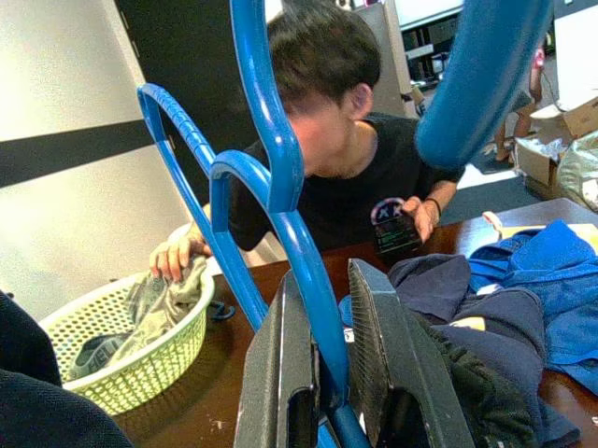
Q1. How much extra depth does the spot at x=176, y=380 have over the spot at x=203, y=148?
Options: 40.1 cm | 22.4 cm
A1. 40.1 cm

Q2. How much extra depth does the spot at x=570, y=214 have over the spot at x=501, y=255?
Options: 5.8 cm | 8.4 cm
A2. 8.4 cm

Q3. How much extra depth does the spot at x=150, y=371 have over the spot at x=220, y=175?
Options: 93.9 cm | 35.4 cm | 153.1 cm | 57.7 cm
A3. 35.4 cm

Q4. Work out how far the spot at x=535, y=384 is from the camera's viewpoint.
Options: 30.9 cm | 52.5 cm
A4. 30.9 cm

Q5. How far is the spot at x=150, y=371 located from the spot at x=203, y=148?
Options: 43.1 cm | 87.5 cm | 359.4 cm | 177.3 cm
A5. 43.1 cm

